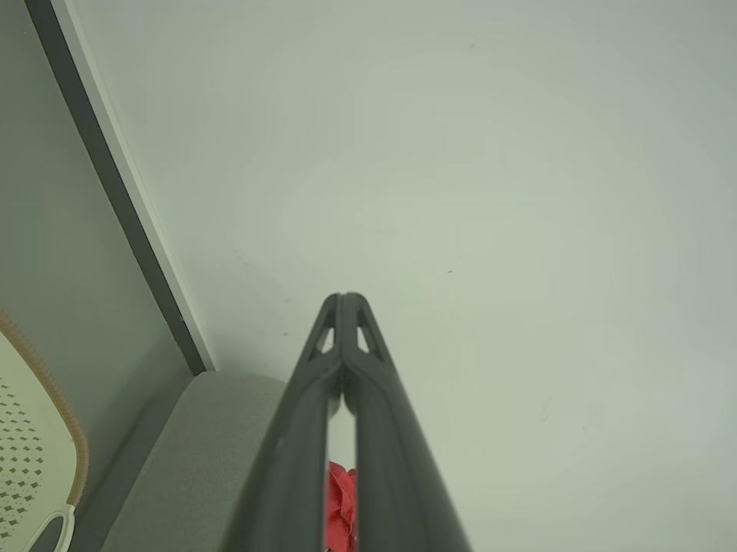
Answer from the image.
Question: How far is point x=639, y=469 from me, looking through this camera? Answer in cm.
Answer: 92.5 cm

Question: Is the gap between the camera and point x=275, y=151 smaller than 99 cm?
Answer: Yes

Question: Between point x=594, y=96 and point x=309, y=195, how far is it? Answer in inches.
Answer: 17.7 in

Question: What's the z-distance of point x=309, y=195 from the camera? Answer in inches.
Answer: 25.1 in

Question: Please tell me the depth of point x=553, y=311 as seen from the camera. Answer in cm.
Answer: 74.4 cm

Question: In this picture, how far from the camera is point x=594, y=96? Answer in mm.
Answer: 560 mm

